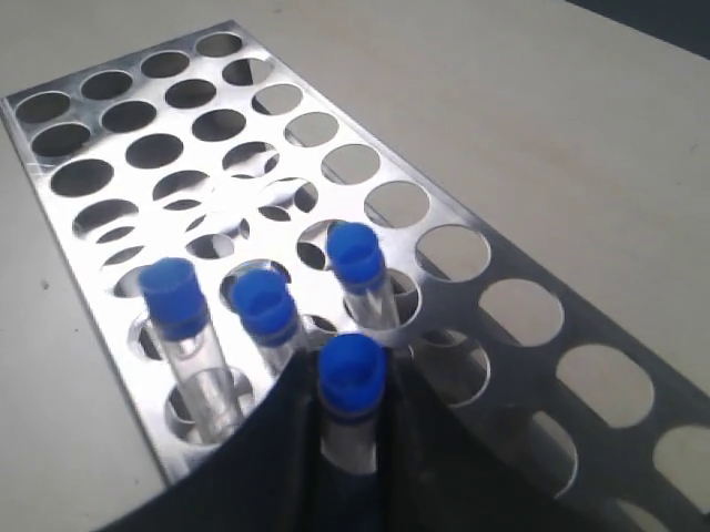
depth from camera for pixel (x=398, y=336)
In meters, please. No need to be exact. 0.14m
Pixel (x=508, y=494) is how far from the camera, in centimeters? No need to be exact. 7cm
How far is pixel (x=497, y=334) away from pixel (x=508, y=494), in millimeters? 79mm
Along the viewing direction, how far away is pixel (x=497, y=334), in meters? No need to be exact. 0.14m
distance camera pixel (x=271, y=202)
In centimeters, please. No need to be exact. 19cm
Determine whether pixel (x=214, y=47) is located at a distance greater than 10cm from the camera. Yes
